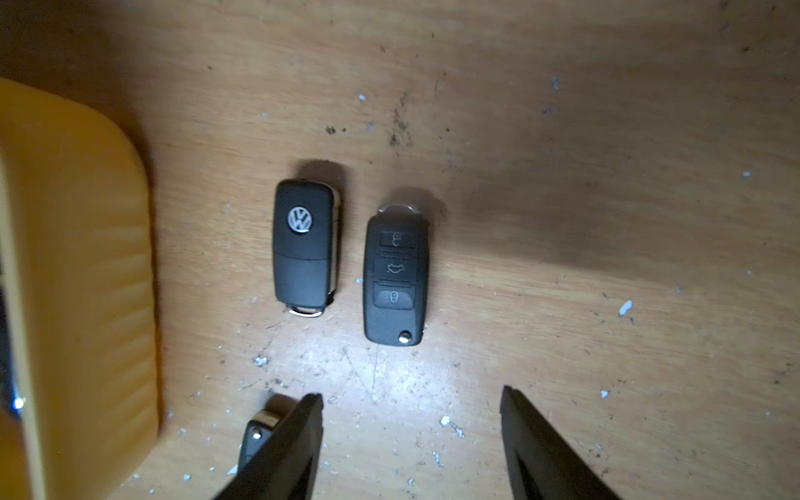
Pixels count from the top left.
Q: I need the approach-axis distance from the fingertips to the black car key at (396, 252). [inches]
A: 2.3
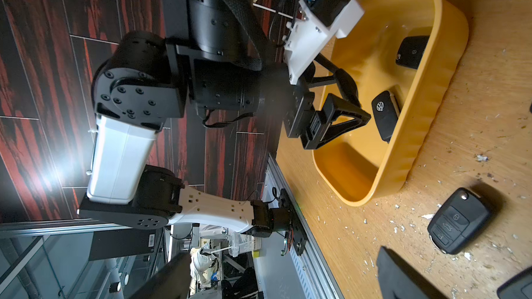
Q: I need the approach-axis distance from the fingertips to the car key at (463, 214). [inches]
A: 3.1
